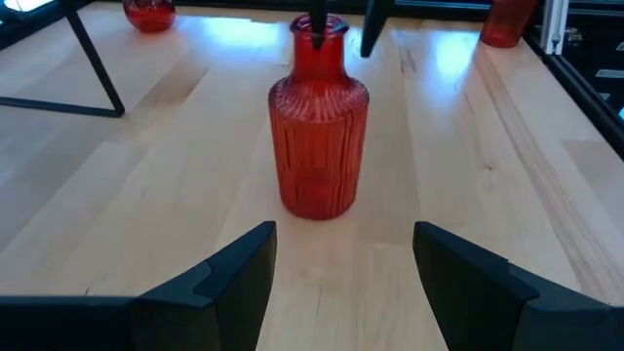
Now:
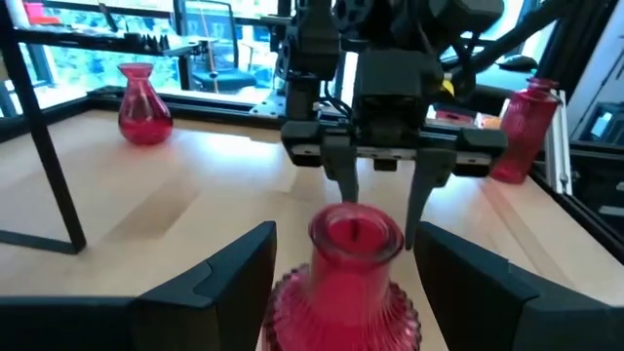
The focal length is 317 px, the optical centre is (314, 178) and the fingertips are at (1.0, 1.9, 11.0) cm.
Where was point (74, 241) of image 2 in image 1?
[116, 108]
